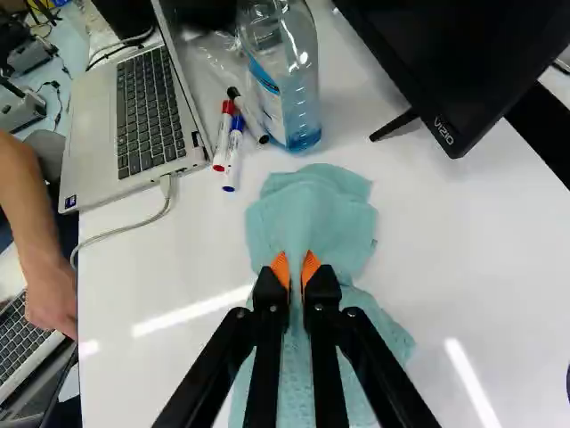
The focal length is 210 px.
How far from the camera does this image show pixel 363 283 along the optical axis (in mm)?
225

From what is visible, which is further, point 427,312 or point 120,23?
point 120,23

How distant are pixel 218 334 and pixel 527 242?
31.0cm

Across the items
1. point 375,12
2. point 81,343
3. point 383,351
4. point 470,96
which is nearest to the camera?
point 383,351

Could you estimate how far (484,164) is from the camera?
256 mm

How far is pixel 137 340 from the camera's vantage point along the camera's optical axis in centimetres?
22.9

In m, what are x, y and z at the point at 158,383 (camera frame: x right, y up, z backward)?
(-0.137, -0.164, -0.212)

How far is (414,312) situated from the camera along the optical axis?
0.691 ft

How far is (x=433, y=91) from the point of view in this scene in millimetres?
214

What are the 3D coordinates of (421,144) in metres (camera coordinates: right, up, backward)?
(0.167, 0.103, -0.276)

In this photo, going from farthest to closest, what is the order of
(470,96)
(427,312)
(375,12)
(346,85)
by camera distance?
(346,85), (375,12), (427,312), (470,96)

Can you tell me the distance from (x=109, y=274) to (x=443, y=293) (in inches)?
15.00

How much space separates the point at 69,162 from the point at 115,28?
1.012 ft

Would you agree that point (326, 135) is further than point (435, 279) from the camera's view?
Yes

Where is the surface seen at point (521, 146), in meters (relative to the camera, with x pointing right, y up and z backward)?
(0.286, 0.095, -0.259)

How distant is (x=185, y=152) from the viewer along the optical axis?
0.298 m

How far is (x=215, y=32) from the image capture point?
37.0 centimetres

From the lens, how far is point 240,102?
0.318 meters

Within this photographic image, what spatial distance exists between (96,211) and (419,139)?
0.454 metres

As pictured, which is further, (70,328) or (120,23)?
(120,23)

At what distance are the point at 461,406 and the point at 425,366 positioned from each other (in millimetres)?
41

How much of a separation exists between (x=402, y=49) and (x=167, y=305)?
1.279 ft

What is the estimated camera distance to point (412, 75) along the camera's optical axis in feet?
0.762
